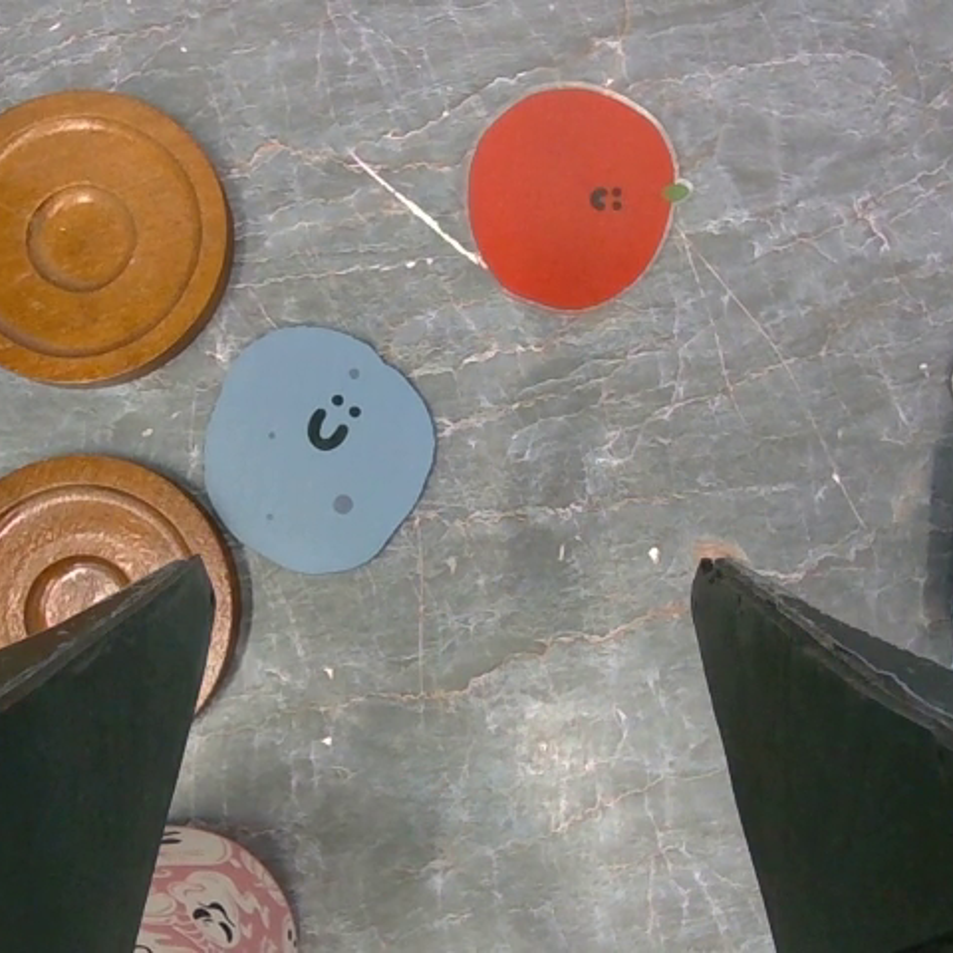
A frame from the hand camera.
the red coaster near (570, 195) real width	7.8cm
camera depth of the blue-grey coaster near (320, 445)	31.0cm
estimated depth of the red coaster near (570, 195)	32.1cm
